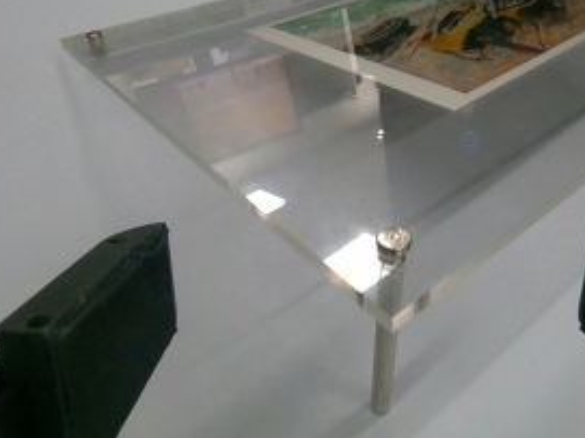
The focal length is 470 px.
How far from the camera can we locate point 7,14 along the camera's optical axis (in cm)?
28.2

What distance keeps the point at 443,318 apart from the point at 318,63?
118mm

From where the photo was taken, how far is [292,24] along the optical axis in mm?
245

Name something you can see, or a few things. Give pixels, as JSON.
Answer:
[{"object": "corner post", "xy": [383, 331]}]

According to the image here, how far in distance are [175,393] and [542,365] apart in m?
0.122

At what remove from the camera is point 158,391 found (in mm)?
148

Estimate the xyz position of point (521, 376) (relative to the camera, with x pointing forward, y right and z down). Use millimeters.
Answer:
(153, 77, 53)

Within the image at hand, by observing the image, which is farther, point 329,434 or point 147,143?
point 147,143

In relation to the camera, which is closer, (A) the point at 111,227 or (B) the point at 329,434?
(B) the point at 329,434

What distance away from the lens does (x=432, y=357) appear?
157 mm

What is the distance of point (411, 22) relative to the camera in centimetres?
23.0

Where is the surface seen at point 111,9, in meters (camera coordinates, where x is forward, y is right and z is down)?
(0.290, -0.109, -0.127)

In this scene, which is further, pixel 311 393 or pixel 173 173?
pixel 173 173

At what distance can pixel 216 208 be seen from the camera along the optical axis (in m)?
0.195

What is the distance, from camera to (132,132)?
22.2cm

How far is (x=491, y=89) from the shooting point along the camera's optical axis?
0.167 meters

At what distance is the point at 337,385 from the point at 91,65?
193 mm
